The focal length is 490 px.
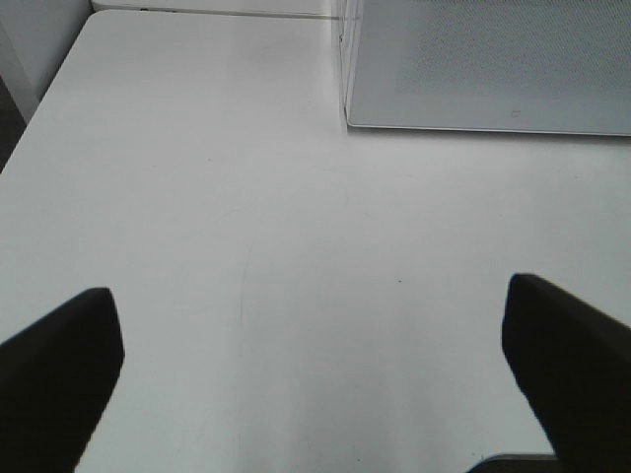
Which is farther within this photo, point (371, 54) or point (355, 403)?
point (371, 54)

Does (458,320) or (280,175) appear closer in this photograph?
(458,320)

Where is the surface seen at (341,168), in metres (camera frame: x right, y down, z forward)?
(0.029, -0.048, 0.509)

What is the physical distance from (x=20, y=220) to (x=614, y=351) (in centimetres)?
48.2

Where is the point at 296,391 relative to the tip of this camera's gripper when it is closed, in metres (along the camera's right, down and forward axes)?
(-0.013, 0.097, 0.236)

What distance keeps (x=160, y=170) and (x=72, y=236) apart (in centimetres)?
10.4

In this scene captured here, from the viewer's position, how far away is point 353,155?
523 millimetres

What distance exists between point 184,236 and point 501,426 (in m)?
0.297

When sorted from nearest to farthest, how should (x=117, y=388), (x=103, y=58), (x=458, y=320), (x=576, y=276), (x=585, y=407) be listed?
(x=585, y=407) → (x=117, y=388) → (x=458, y=320) → (x=576, y=276) → (x=103, y=58)

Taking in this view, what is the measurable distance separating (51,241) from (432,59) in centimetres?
38.7

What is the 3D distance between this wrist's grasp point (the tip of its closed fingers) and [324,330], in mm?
275

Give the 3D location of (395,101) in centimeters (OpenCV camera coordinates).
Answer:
(8.5, -11.9, 50.7)

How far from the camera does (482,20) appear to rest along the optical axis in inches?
17.30

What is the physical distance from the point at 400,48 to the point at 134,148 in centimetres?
28.9

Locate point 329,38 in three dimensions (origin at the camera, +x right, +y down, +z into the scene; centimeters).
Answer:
(2.2, -24.1, 67.0)

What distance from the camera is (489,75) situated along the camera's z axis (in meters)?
0.484

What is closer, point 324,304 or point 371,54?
point 324,304

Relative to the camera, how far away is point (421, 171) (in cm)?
51.0

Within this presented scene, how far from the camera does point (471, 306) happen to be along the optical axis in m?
0.409

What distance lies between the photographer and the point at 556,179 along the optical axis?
511 millimetres

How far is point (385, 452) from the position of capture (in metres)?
0.333

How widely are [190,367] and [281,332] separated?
0.072 m

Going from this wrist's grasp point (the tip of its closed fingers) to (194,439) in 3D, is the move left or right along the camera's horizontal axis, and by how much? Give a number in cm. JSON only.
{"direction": "left", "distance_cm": 8.1}

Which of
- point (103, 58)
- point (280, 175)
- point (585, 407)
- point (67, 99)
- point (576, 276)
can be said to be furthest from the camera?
point (103, 58)

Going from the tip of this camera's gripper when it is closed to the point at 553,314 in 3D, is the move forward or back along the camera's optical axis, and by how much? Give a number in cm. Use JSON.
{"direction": "back", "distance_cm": 1.9}

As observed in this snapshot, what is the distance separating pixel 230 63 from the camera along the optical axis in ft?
2.039

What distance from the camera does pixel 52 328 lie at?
9.4 centimetres
